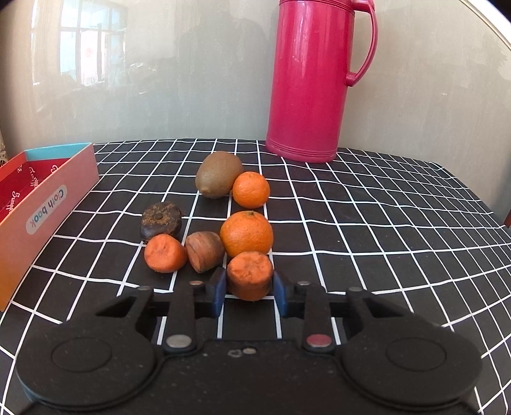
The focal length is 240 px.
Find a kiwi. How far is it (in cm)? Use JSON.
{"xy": [219, 170], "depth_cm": 24.7}
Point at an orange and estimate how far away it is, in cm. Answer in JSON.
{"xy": [251, 189], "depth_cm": 24.1}
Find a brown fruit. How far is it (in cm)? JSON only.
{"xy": [204, 247], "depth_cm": 16.6}
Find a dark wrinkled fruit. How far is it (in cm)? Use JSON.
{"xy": [162, 216], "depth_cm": 19.5}
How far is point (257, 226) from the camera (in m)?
0.177
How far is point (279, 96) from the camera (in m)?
0.351
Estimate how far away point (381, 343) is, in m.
0.050
